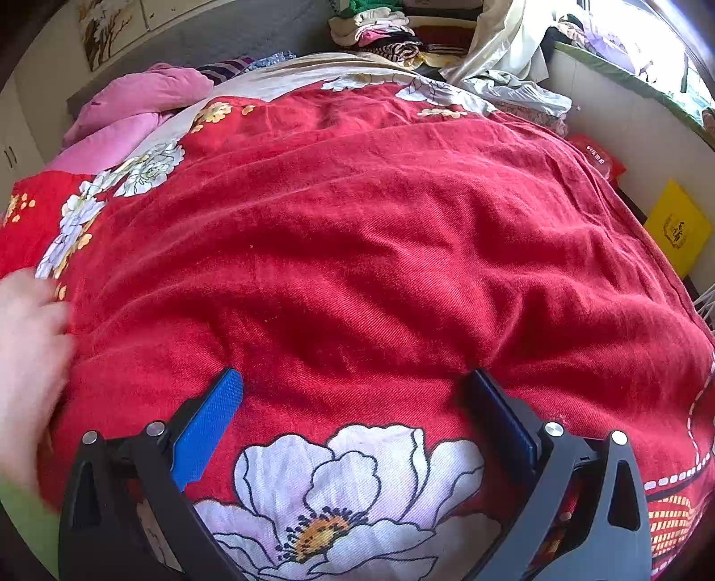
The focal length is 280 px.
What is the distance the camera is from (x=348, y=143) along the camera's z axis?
0.153m

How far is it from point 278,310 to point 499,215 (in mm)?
111

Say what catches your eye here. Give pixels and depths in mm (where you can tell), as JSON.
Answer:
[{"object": "large white printed flower", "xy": [340, 492], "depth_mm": 63}, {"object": "bedspread", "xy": [380, 250], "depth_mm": 109}, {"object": "pink pillow", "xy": [134, 103]}, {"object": "yellow bag", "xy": [677, 226]}]

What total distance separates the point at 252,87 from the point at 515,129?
734 millimetres

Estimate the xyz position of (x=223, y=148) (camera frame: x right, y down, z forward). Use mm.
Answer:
(-134, -149, 228)

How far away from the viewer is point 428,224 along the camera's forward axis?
0.378 feet

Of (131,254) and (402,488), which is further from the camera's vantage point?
(131,254)

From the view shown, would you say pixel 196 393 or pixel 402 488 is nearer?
pixel 402 488

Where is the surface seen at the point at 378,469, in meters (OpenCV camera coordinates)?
(0.007, 0.051, 0.067)

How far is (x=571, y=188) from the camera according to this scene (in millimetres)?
133

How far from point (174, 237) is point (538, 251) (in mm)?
196

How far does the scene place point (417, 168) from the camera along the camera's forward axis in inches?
5.08

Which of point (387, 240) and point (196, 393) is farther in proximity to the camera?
point (387, 240)

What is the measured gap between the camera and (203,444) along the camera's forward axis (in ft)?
0.225

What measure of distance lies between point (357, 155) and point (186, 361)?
137mm

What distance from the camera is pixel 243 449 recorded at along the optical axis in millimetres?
75

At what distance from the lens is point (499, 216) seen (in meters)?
0.117

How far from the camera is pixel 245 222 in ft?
0.392
